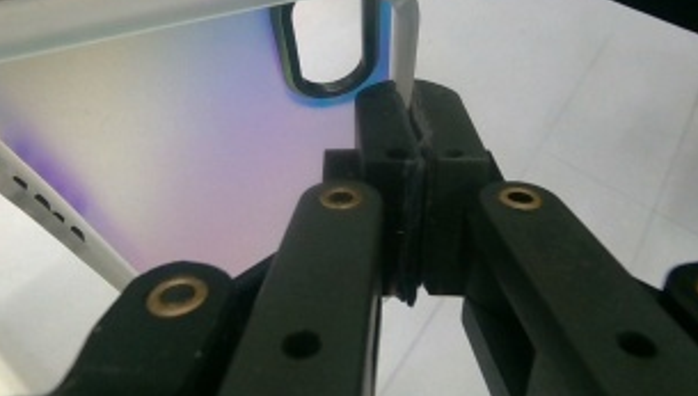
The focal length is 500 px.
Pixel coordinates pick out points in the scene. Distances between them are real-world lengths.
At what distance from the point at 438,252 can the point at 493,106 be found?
0.34 meters

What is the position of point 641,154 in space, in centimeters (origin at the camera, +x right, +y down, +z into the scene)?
(23.2, -3.4, 38.1)

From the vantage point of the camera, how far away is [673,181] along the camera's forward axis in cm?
36.7

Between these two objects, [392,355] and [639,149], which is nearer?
[392,355]

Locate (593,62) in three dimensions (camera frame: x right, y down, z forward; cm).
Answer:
(22.5, -12.4, 44.0)

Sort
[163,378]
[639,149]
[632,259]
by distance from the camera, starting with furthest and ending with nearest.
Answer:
[639,149], [632,259], [163,378]

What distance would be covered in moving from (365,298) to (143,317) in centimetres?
2.7

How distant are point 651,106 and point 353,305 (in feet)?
1.47

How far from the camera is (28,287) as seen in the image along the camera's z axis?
11.62 inches

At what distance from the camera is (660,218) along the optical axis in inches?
13.68

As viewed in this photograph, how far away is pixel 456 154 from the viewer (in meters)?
0.09

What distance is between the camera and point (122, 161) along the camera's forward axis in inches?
5.01

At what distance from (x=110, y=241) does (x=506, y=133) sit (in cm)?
31.1

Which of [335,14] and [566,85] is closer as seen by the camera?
[566,85]

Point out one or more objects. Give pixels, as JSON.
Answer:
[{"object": "translucent phone case", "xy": [159, 111]}]

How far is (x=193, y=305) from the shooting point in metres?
0.06

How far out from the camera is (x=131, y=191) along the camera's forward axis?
138 mm

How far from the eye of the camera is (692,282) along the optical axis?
2.46 inches
